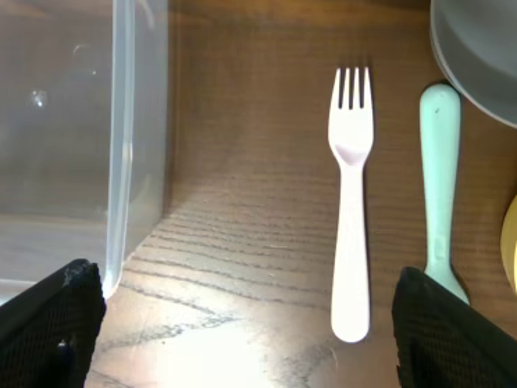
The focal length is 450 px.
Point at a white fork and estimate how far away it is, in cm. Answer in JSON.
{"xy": [349, 114], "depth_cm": 26.4}
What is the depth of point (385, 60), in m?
0.264
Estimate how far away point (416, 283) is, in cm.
8.5
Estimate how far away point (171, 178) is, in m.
0.284
